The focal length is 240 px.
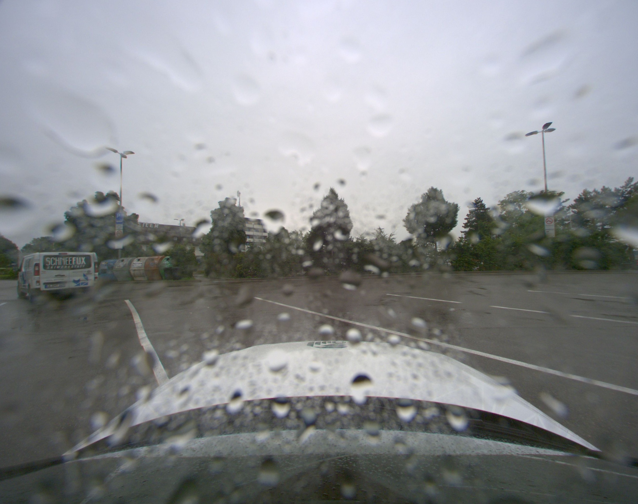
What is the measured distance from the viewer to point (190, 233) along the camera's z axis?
69.7m

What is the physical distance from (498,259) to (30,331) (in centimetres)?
2468

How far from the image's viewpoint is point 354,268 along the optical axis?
1750 cm

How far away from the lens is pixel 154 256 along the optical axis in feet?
64.4

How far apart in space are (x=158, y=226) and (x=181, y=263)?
199 ft

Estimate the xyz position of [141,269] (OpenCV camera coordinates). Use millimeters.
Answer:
(-12991, 1296, 17007)

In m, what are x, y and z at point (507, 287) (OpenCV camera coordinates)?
(7.06, 1.40, 9.15)

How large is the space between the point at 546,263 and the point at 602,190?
33.7 m

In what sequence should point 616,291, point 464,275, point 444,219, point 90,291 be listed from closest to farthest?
point 616,291 < point 90,291 < point 464,275 < point 444,219

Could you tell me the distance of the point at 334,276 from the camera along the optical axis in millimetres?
16423

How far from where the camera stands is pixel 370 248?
691 inches

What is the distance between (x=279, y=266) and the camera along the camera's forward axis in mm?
17632

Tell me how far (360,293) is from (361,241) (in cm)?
923

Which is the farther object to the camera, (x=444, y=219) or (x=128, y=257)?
(x=128, y=257)

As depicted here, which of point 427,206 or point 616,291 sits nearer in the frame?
point 616,291

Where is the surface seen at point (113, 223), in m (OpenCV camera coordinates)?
(-18.27, -2.32, 20.72)

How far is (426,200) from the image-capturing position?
1812 cm

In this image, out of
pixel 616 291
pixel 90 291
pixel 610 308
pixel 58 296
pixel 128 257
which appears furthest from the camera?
pixel 128 257

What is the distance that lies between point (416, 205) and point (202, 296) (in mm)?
15248

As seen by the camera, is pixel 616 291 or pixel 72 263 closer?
pixel 616 291

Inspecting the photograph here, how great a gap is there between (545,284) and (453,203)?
9.23 m

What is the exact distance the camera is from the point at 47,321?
914 cm

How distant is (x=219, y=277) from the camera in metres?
20.1
